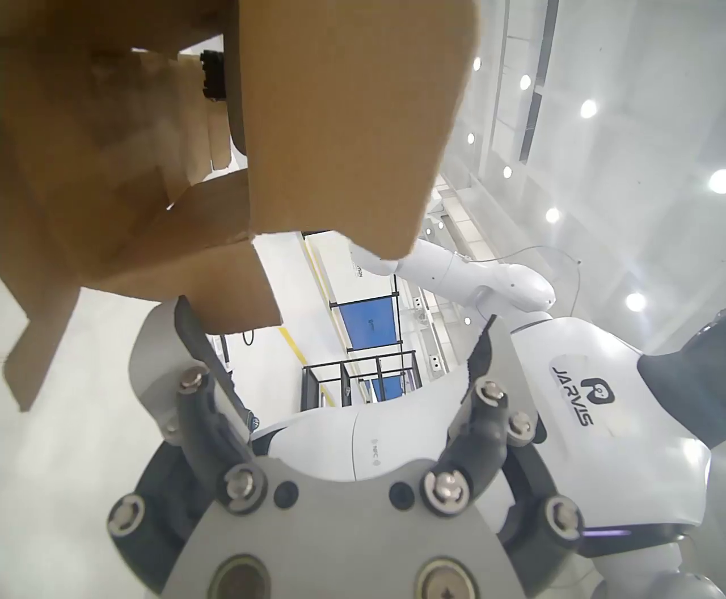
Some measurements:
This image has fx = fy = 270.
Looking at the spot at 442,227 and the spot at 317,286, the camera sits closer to the spot at 317,286.
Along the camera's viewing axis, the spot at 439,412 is 0.40 m out.
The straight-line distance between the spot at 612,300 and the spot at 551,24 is 3.79 m.
